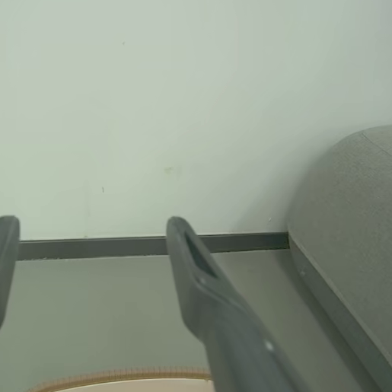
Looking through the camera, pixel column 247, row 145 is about 29 in away.
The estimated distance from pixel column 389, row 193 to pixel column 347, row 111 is 8 in.
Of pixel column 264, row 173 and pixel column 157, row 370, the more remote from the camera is pixel column 264, row 173.
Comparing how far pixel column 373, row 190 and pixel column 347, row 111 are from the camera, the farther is pixel column 347, row 111.
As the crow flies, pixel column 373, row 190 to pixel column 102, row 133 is 17 in.
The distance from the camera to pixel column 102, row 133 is 24 in.
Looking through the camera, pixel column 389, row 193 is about 24 in away.
